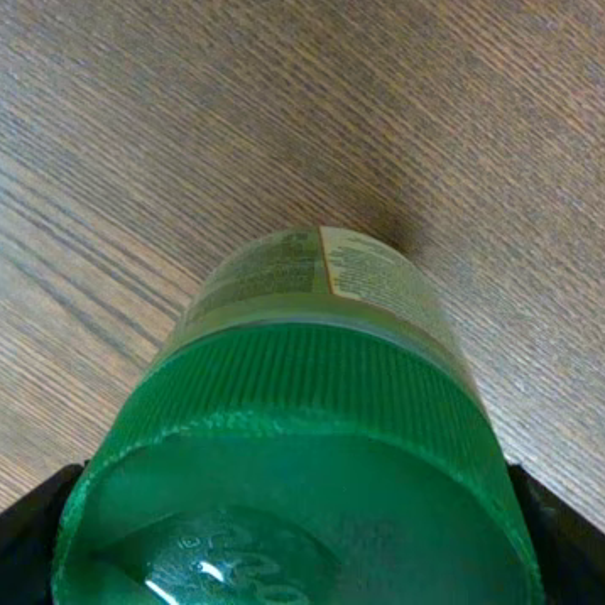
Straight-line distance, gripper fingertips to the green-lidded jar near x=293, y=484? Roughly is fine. roughly 0.03 meters
